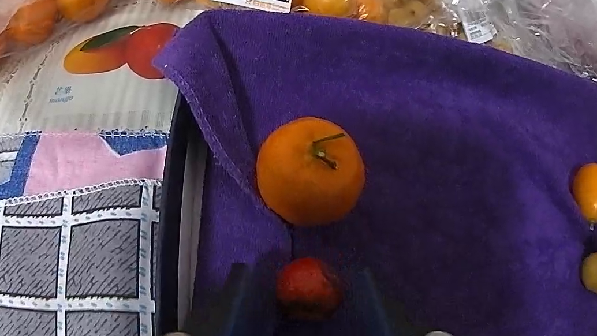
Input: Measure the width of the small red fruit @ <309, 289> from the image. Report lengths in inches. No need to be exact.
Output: 1 in.
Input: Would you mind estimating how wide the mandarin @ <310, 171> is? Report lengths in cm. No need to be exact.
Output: 4 cm.
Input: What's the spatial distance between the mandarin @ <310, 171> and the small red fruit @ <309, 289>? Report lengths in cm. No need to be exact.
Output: 4 cm.
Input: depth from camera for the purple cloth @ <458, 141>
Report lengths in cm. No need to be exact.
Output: 19 cm.
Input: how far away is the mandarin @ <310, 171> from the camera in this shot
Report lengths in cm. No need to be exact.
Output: 12 cm.
